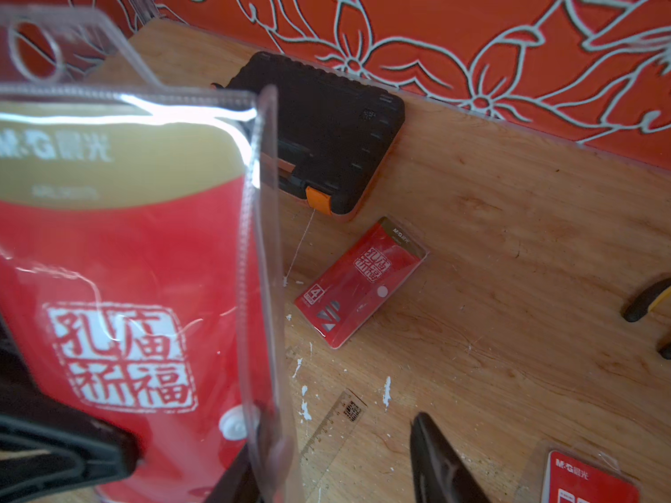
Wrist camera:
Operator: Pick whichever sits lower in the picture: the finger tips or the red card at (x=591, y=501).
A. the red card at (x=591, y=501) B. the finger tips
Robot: A. the red card at (x=591, y=501)
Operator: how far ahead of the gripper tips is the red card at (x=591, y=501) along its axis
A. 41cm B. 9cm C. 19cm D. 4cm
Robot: B. 9cm
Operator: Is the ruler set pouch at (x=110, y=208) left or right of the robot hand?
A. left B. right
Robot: A. left
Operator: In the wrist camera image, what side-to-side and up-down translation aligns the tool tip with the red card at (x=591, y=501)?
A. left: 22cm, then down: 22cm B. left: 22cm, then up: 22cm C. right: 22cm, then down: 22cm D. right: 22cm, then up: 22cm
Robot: C. right: 22cm, then down: 22cm
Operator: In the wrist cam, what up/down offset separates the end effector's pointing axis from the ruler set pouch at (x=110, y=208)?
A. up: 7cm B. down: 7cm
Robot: A. up: 7cm
